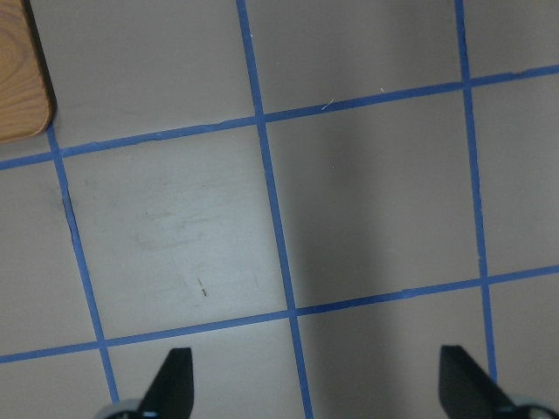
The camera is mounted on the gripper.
The distance separating the surface at (401, 204) and the surface at (210, 381) is roughly 13 inches.
The surface at (266, 371) is at a depth of 20 inches.
From the viewpoint of this photo, the surface at (210, 381) is 20 inches away.
From where the picture was taken, the surface at (169, 145) is about 18 inches away.
From where the picture was taken, the surface at (401, 204) is about 19 inches away.
